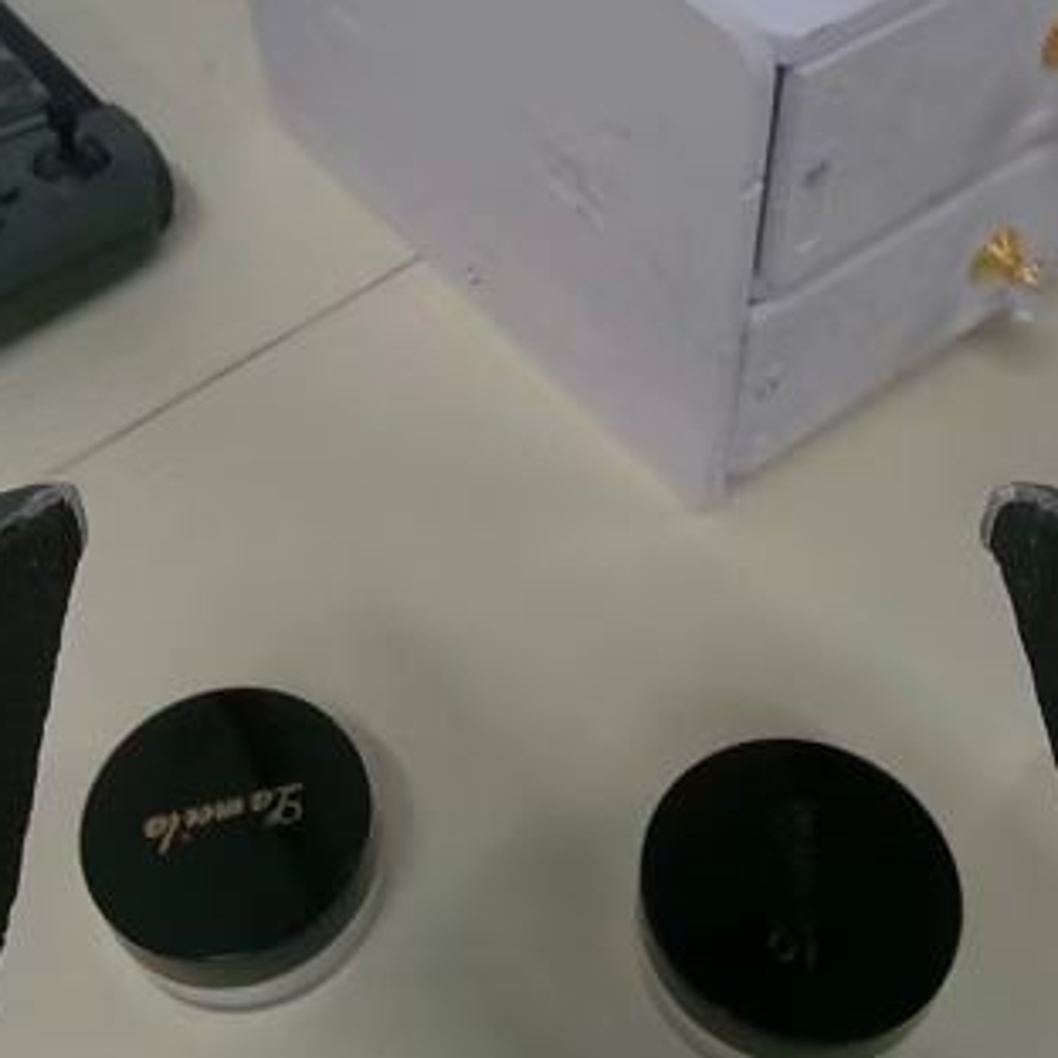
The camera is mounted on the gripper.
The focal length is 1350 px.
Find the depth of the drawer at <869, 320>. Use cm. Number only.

27.4

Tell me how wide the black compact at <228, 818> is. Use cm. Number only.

5.2

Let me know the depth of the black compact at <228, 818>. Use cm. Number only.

24.2

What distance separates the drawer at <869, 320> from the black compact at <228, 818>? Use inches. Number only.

6.3

